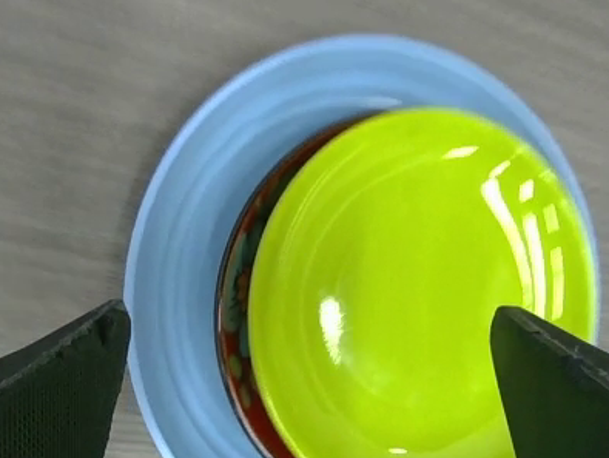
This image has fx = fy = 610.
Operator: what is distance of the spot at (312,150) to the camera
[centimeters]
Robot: 22.0 cm.
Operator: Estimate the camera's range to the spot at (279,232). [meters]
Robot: 0.204 m.
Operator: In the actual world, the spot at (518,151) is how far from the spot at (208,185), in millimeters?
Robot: 117 mm.
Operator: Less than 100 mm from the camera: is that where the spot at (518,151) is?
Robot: No.
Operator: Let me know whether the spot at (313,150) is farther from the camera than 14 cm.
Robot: Yes.
